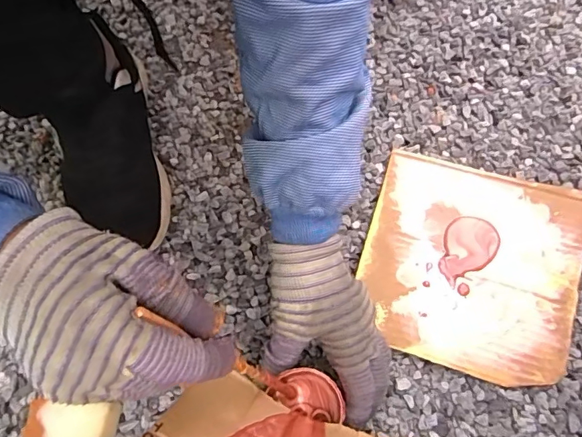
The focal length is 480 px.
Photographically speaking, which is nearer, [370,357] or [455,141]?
[370,357]

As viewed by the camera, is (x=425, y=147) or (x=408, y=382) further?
(x=425, y=147)

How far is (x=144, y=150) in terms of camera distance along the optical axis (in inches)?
17.09

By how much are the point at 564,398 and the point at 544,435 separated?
34 millimetres

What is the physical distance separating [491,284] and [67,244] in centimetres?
32.4

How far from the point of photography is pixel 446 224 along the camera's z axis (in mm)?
418

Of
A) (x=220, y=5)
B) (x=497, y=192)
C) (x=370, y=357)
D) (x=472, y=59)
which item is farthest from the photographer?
(x=220, y=5)

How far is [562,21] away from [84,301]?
1.740 feet

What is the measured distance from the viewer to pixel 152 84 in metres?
0.50

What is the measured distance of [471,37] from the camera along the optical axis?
0.49 metres

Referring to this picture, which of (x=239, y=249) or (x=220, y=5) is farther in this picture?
(x=220, y=5)

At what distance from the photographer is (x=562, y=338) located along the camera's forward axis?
381 mm

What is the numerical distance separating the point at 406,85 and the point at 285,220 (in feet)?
0.81

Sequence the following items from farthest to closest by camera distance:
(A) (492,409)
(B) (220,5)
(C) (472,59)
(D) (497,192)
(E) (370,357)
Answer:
(B) (220,5)
(C) (472,59)
(D) (497,192)
(A) (492,409)
(E) (370,357)

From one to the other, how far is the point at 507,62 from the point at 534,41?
1.72 inches

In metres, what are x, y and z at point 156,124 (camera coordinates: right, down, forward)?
(-0.133, -0.093, 0.480)

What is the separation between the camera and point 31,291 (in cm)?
20.7

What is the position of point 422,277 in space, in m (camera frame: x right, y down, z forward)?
(0.112, 0.050, 0.402)

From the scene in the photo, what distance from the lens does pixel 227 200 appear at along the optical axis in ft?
1.48

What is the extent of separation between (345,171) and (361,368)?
13.1cm

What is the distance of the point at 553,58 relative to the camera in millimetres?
479

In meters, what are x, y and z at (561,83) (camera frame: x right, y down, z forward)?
(0.268, -0.133, 0.467)

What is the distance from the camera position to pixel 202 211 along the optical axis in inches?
17.46
